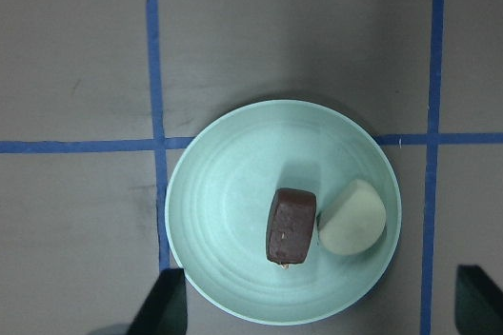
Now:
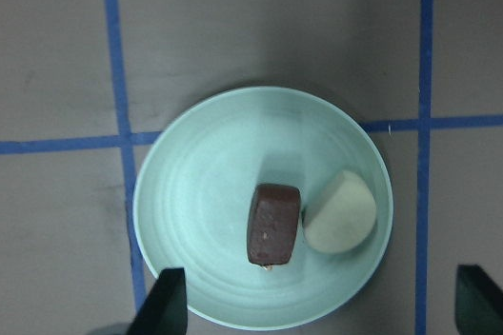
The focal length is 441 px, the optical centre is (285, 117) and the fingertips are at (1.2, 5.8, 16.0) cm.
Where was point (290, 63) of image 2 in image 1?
[310, 79]
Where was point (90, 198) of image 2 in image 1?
[124, 196]
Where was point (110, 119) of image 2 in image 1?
[147, 124]
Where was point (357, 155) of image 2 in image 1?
[370, 166]
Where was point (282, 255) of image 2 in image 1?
[298, 255]
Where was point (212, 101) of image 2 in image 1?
[239, 111]
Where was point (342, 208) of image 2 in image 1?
[354, 214]
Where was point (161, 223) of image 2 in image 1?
[188, 221]
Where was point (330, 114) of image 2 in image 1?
[345, 127]
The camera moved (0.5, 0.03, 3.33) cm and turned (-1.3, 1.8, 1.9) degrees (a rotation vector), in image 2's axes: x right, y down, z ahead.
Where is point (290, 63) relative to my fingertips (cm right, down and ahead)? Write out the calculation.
Match in image 1: (310, 79)
Lens distortion: small
With the camera's turn undone = (310, 79) rotated by (1.3, -1.8, -1.9) degrees = (295, 68)
Parallax in x = 295 - 290 = 5 px, too small to triangulate
Depth ≈ 34.8 cm
Right of the camera = (x - centre x) · depth / focal length = (290 - 285) · 34.8 / 441 = 0.4 cm
Down from the camera = (y - centre y) · depth / focal length = (63 - 117) · 34.8 / 441 = -4.3 cm
From the fingertips = (right, down, depth) - fingertips = (0.4, -4.3, 34.8) - (1.2, 5.8, 16.0) = (-0.8, -10.1, 18.8) cm
Would closing now pinch that exact spot? no
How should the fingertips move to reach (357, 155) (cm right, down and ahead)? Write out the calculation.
Match in image 1: (370, 166)
Lens distortion: small
With the camera's turn undone = (370, 166) rotated by (1.3, -1.8, -1.9) degrees = (357, 153)
Parallax in y = 153 - 155 = -2 px, too small to triangulate
Depth ≈ 35.1 cm
Right of the camera = (x - centre x) · depth / focal length = (357 - 285) · 35.1 / 441 = 5.7 cm
Down from the camera = (y - centre y) · depth / focal length = (155 - 117) · 35.1 / 441 = 3.0 cm
From the fingertips = (right, down, depth) - fingertips = (5.7, 3.0, 35.1) - (1.2, 5.8, 16.0) = (4.5, -2.8, 19.1) cm
Would closing now pinch that exact spot? no
